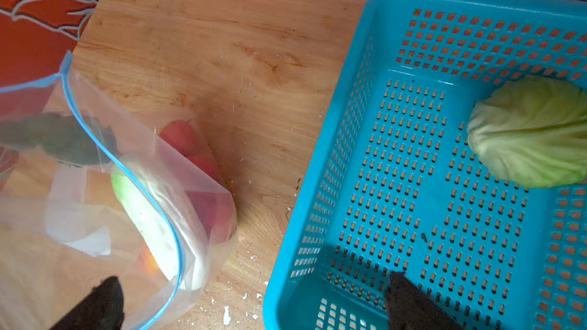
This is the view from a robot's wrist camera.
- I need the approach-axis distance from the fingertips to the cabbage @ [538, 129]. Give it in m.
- 0.150 m more.
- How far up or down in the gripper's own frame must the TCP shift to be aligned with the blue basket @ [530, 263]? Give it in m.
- Move the gripper 0.147 m down.
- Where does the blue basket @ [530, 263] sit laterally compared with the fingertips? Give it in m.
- 0.284 m to the right, roughly.
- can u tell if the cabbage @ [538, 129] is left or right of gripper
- From what I can see, right.
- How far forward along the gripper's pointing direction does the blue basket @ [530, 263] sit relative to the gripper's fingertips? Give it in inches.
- Something like 4.9 in.
